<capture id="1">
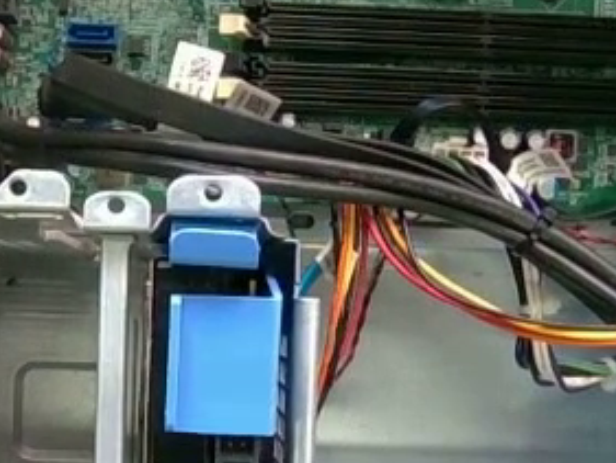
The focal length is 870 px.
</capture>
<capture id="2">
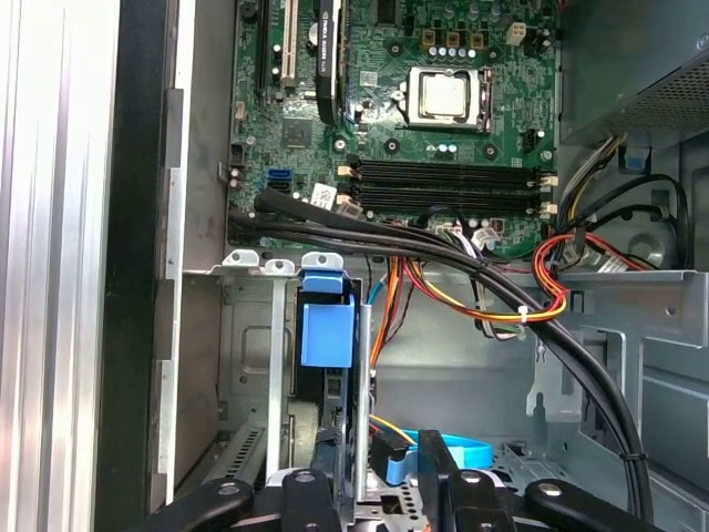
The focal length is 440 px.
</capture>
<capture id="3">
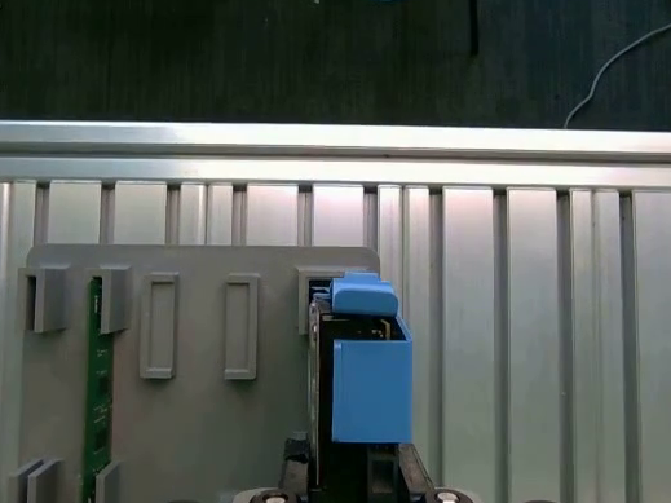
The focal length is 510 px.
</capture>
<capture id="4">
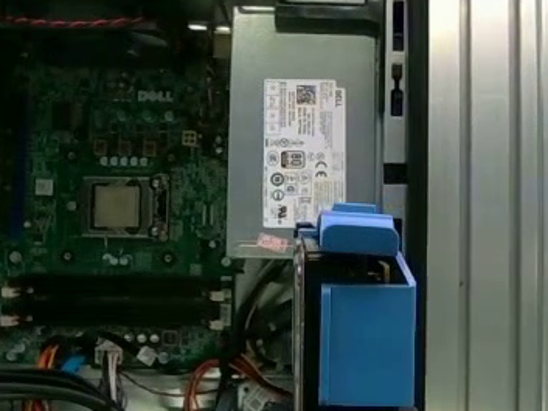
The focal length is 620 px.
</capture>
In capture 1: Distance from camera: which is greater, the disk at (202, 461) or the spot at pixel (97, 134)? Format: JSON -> {"estimate": "spot at pixel (97, 134)"}
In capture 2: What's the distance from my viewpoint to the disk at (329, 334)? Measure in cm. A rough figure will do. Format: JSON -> {"estimate_cm": 18}
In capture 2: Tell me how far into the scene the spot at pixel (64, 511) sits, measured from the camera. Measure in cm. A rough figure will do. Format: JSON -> {"estimate_cm": 33}
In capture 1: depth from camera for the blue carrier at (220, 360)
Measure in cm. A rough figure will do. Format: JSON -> {"estimate_cm": 16}
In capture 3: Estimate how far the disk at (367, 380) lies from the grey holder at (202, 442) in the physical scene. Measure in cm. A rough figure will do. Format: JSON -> {"estimate_cm": 20}
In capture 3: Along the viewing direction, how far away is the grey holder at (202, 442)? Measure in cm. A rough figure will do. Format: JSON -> {"estimate_cm": 29}
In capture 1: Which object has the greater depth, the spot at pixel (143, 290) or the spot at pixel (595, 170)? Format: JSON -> {"estimate": "spot at pixel (595, 170)"}
